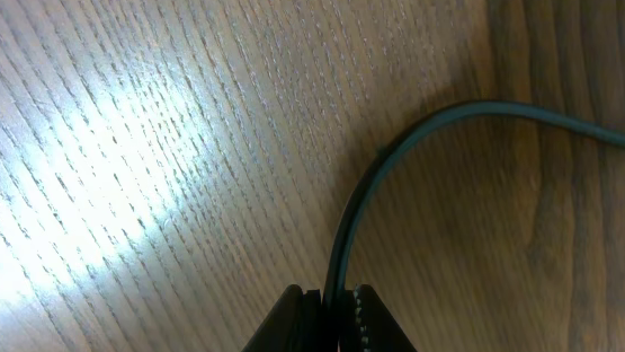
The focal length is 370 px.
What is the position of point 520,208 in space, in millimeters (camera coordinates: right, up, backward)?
(80, -12, -136)

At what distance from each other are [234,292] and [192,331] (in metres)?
0.03

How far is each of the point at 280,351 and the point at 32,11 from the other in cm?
12.3

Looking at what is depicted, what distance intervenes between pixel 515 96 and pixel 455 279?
7.3 centimetres

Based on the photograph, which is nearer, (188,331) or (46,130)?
(46,130)

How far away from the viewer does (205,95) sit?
12.2cm

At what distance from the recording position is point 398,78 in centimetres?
12.2

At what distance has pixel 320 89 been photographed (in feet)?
0.40

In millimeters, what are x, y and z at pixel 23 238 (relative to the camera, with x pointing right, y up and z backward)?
(-103, -22, -134)

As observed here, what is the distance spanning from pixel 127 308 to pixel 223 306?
36 millimetres

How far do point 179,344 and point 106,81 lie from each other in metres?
0.10

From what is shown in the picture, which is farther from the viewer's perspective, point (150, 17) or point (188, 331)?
point (188, 331)

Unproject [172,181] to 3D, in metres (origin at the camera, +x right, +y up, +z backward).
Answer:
(-0.048, -0.002, -0.130)

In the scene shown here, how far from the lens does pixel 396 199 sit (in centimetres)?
13.3

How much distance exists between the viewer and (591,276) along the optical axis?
0.14 m

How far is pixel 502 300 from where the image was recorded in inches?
5.77

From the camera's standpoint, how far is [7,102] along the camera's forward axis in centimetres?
12.1

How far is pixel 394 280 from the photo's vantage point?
142mm

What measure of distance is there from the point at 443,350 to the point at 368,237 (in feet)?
0.21

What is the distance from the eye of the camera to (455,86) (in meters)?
0.12
